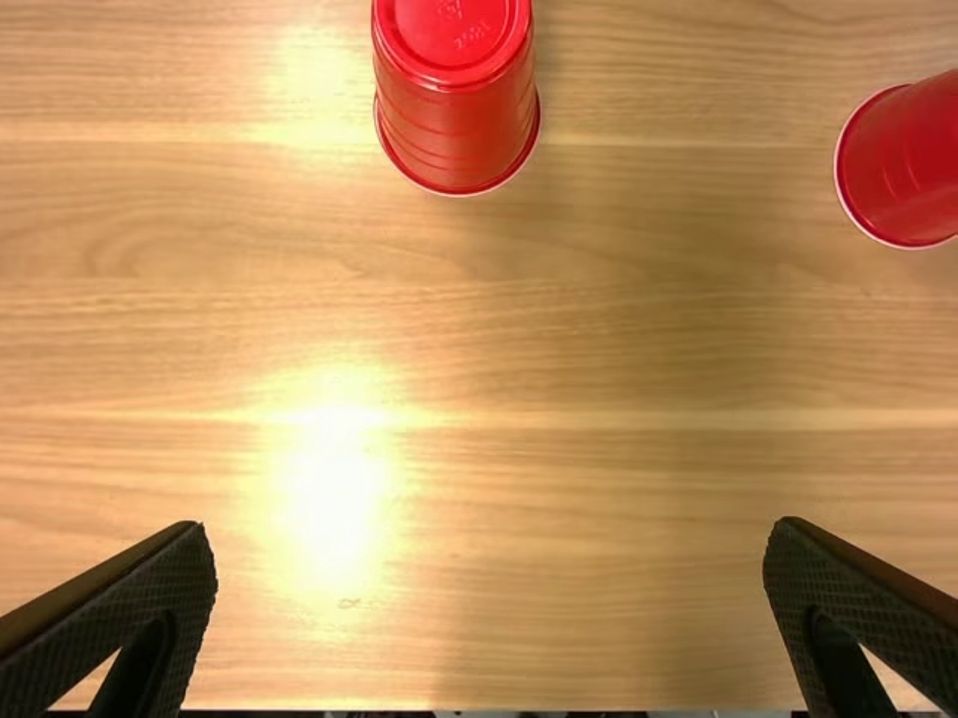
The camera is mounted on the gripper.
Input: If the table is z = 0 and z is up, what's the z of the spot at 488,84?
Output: Its height is 4.2 inches.
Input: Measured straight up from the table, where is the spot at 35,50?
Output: It's 0.0 inches up.
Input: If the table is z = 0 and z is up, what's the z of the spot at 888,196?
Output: Its height is 1.1 inches.
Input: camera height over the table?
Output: It's 13.5 inches up.
